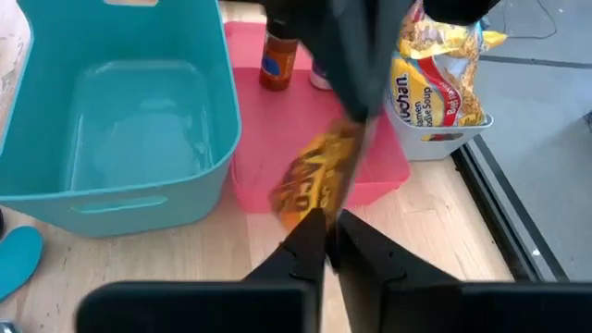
**Which object, the noodle pack at (434, 83) or the small bottle at (277, 60), has more distance to the camera? Return JSON.**
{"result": "small bottle"}

**Which object, pixel (319, 228) or pixel (414, 98), has more distance to the camera? Return JSON.**
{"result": "pixel (414, 98)"}

**Which object, pixel (354, 90) or pixel (53, 309), has more distance to the camera? Return JSON.**
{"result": "pixel (53, 309)"}

**Which object, pixel (166, 82) or pixel (168, 231), has more distance to the camera? Return JSON.**
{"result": "pixel (166, 82)"}

